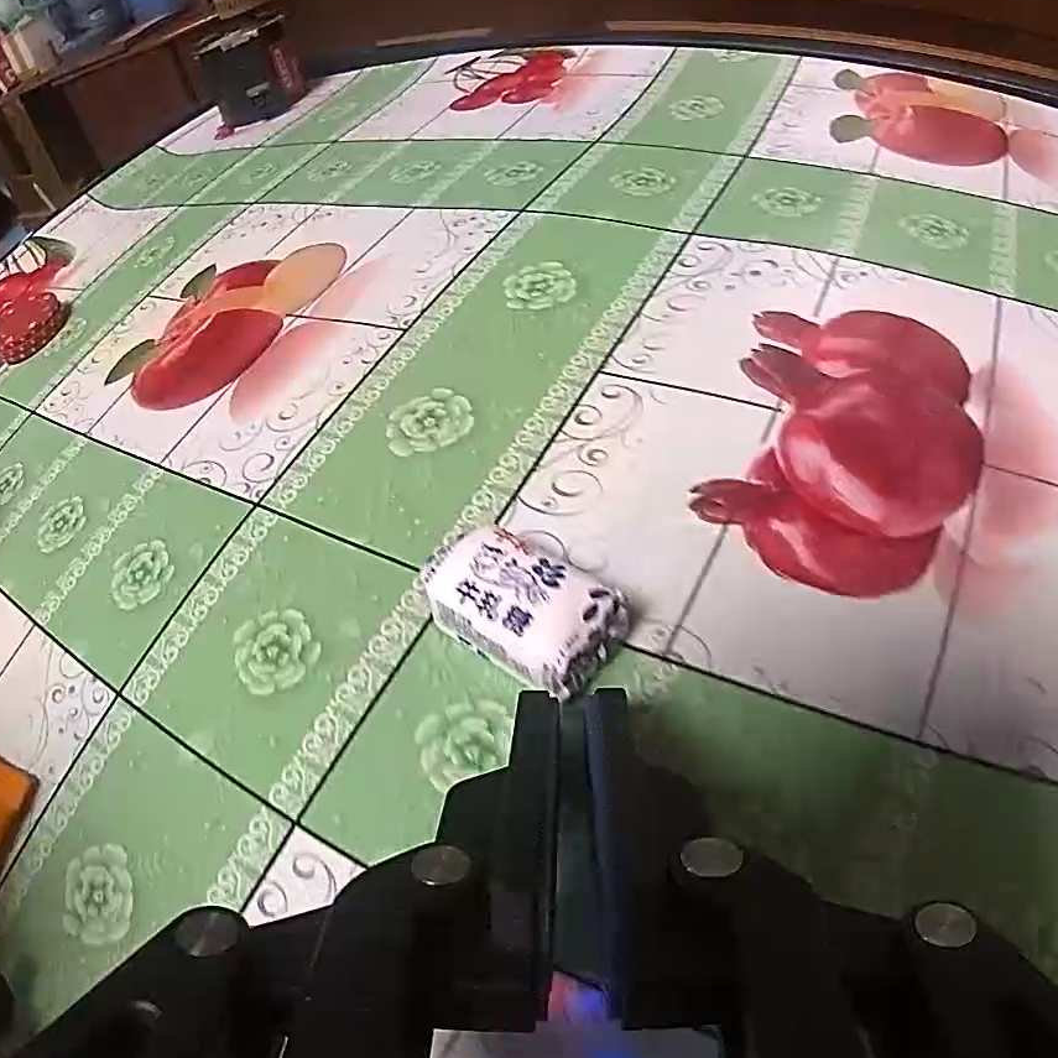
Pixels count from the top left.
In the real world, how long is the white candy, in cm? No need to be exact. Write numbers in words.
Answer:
four centimetres
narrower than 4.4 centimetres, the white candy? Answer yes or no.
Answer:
yes
